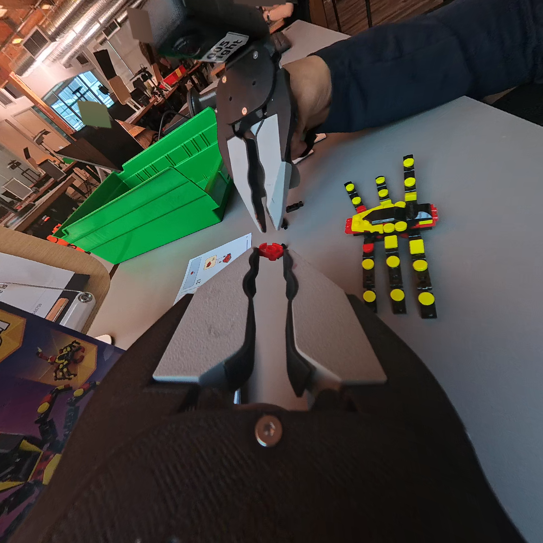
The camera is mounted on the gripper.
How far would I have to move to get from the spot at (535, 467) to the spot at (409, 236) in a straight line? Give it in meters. ~0.137 meters
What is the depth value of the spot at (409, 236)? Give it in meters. Roughly 0.177 meters from the viewpoint.
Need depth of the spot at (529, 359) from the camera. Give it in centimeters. Approximately 11.3 centimeters.
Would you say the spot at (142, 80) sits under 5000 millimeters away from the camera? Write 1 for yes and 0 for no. 1
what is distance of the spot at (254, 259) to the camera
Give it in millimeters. Depth: 120 millimeters.
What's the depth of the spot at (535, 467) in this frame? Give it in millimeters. The camera is 95 millimeters from the spot at (535, 467).
